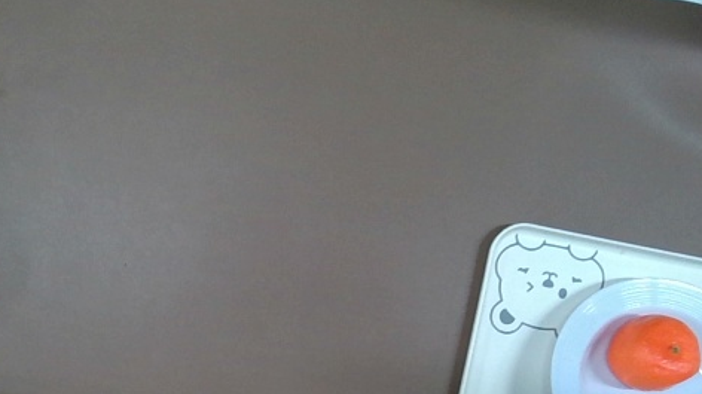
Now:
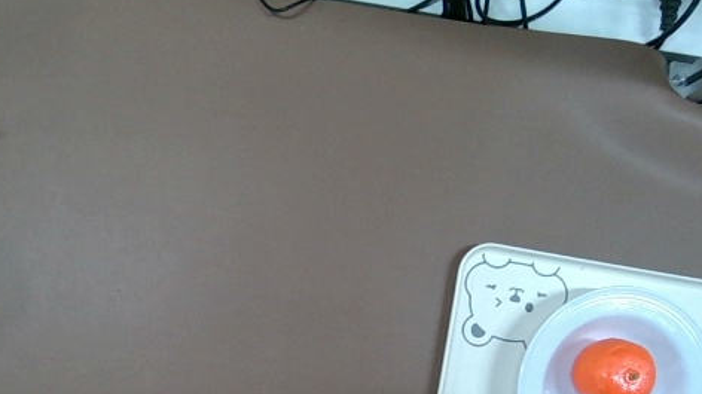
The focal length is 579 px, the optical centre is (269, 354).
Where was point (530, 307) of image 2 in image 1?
[563, 293]
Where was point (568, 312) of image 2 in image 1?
[605, 300]
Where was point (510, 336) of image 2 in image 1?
[541, 324]
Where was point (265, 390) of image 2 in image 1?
[279, 374]
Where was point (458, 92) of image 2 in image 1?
[497, 57]
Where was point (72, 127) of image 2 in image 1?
[77, 85]
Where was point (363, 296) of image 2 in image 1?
[386, 277]
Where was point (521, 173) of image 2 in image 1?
[561, 147]
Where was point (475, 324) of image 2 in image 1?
[504, 310]
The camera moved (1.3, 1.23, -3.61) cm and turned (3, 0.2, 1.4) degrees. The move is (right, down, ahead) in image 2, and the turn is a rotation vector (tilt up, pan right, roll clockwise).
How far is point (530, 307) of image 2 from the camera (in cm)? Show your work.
Same point in image 1: (563, 293)
Lens distortion: small
Corrected for the turn = (563, 293) rotated by (-3, -0.2, -1.4) degrees = (558, 317)
Parallax in x = 558 − 530 = 28 px
Pixels from centre = 558 − 269 = 289 px
Depth = (focal length × move right − pixels from centre × move ahead) / parallax = (579 × 1.3 − 289 × (-3.61)) / 28 = (752.7 − (-1043.29)) / 28 = 1795.99 / 28 = 64.1 cm
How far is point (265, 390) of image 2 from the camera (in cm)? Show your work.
Same point in image 1: (279, 374)
Lens distortion: small
Corrected for the turn = (279, 374) rotated by (-3, -0.2, -1.4) degrees = (278, 404)
Parallax in y = 404 − 390 = 14 px
Pixels from centre = 404 − 354 = 50 px
Depth = (focal length × move down − pixels from centre × move ahead) / parallax = (579 × 1.23 − 50 × (-3.61)) / 14 = (712.17 − (-180.5)) / 14 = 892.67 / 14 = 63.8 cm
